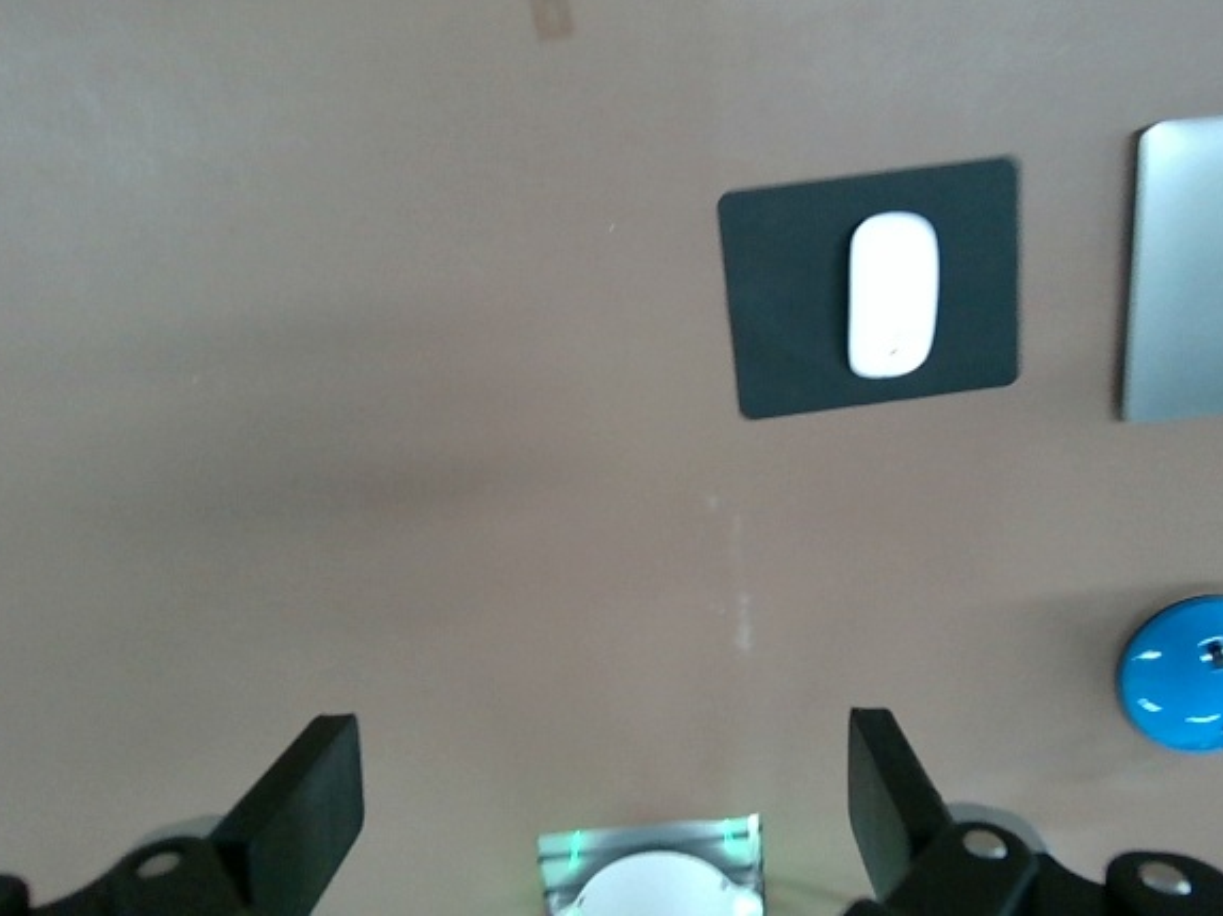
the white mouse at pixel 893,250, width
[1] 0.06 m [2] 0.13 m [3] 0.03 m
[1]
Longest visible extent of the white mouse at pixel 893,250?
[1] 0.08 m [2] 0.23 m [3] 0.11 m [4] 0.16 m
[3]
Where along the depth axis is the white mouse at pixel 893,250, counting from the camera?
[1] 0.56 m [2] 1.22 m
[1]
